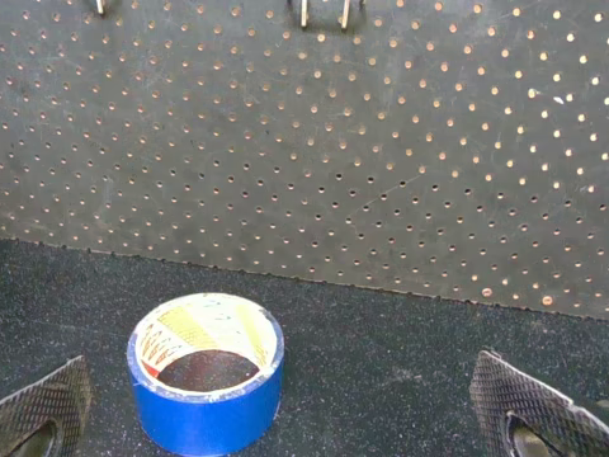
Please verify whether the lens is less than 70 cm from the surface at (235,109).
Yes

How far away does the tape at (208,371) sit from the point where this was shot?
27.5 cm

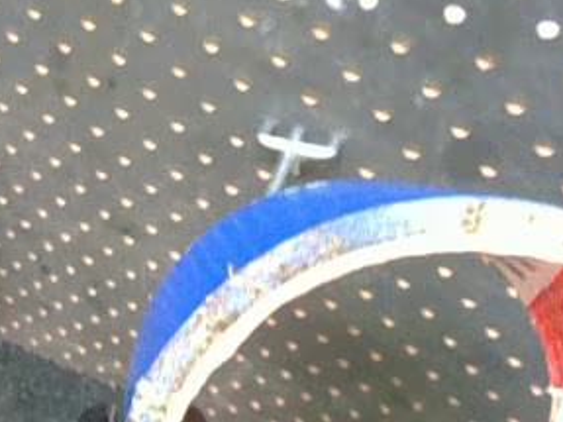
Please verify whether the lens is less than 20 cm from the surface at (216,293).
Yes

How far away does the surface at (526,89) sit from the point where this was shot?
23.3 cm

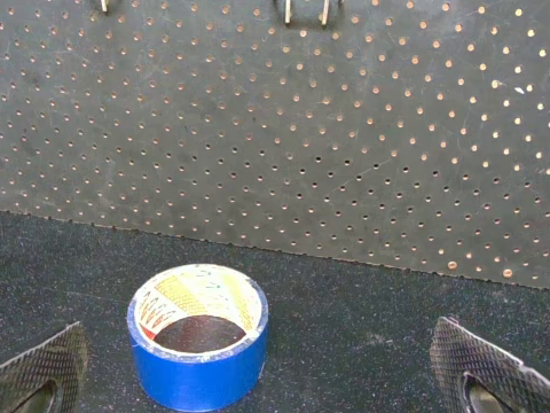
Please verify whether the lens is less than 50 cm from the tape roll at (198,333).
Yes

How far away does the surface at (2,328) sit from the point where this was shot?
26.7 cm

